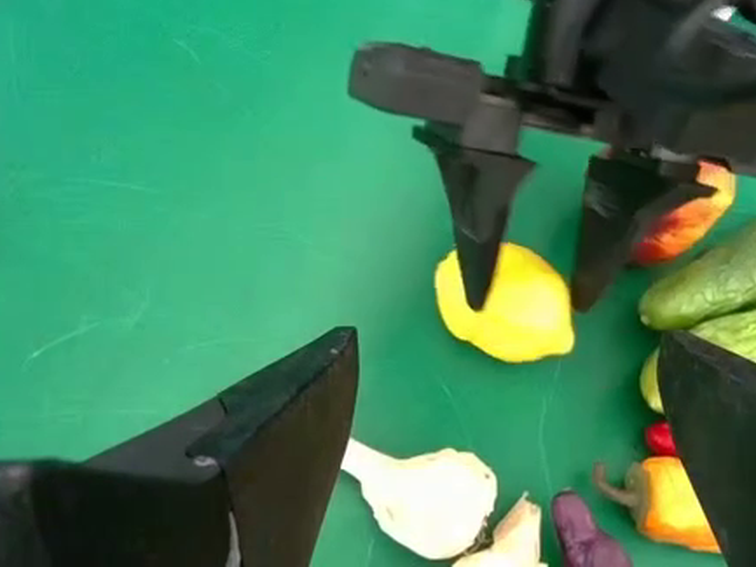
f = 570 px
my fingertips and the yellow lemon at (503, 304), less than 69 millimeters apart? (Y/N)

N.

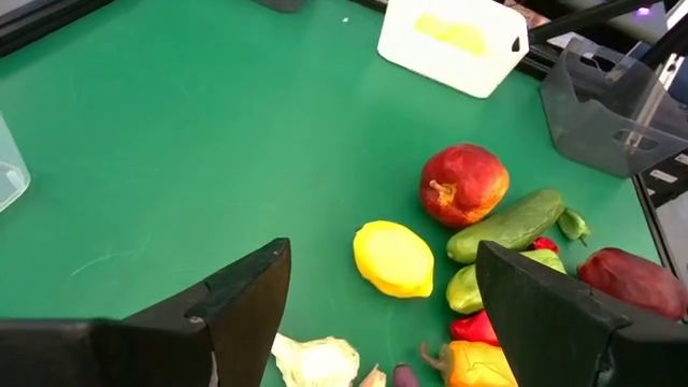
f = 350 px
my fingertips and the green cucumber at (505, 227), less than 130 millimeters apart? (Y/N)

N.

